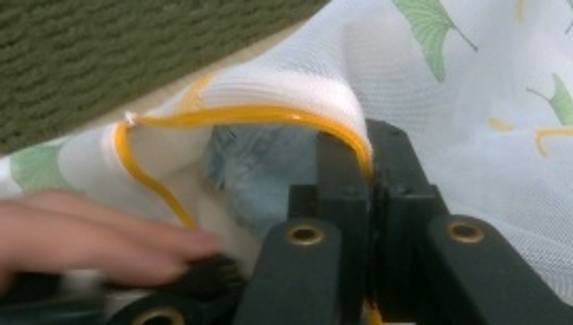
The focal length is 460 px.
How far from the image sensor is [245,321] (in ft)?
0.180

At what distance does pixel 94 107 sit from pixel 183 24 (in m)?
0.080

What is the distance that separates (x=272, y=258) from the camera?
0.066 metres

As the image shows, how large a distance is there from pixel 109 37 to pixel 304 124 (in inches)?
8.09

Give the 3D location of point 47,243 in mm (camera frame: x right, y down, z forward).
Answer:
(-60, 20, 122)

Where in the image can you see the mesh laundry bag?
[546, 137]

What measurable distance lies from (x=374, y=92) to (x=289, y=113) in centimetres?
6.8

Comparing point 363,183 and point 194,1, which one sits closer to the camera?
point 363,183

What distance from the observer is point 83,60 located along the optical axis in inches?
10.88

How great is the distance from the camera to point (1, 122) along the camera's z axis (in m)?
0.274

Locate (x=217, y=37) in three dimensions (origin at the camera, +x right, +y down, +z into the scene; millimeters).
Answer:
(-49, -91, 331)

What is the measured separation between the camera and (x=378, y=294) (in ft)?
0.281

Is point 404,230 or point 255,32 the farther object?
point 255,32

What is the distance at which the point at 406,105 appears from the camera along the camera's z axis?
18.0cm

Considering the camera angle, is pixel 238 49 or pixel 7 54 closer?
pixel 7 54

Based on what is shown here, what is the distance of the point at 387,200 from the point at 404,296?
1.8 cm

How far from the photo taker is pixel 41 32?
0.801 feet

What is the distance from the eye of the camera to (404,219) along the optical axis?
0.261 feet
